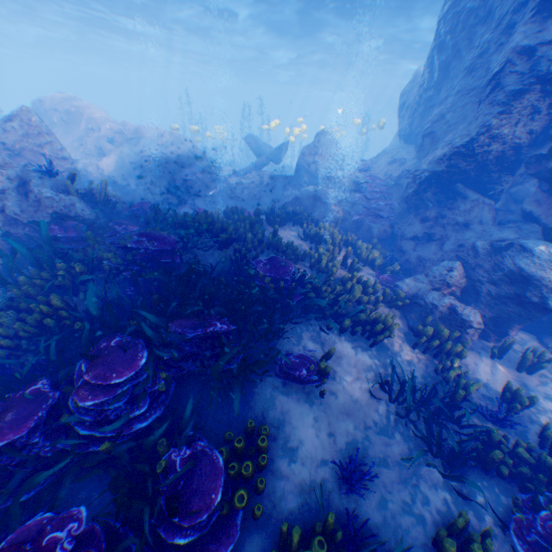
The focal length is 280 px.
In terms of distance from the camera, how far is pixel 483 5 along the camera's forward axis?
8.78m

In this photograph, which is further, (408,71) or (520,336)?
(408,71)

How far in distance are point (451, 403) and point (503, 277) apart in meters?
3.55

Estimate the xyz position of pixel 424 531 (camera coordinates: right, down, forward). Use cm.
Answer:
(215, 369, 398)

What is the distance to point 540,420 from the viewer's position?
5.94 metres

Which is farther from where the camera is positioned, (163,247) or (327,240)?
(327,240)

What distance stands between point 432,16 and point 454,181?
61.2ft

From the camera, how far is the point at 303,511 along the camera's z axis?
398 cm

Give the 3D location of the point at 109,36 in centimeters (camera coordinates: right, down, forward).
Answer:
(-1942, -2799, 3228)

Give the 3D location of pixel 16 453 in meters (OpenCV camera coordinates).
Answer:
(-3.38, 2.31, 3.60)

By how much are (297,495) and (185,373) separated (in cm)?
267

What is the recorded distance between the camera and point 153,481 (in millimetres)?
3869

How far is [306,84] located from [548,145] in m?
52.5

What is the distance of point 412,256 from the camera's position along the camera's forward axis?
9500 mm

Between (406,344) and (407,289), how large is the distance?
1.63m

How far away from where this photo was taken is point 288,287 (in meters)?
6.66

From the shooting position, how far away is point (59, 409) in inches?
166

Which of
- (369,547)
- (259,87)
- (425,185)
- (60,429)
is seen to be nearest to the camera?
(369,547)

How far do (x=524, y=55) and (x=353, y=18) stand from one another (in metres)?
19.6

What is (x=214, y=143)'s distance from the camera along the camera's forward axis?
78.0 metres

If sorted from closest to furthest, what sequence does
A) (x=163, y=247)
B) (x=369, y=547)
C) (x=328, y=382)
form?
(x=369, y=547), (x=328, y=382), (x=163, y=247)

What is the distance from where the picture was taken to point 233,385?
4645mm

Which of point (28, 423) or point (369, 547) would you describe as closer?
point (369, 547)
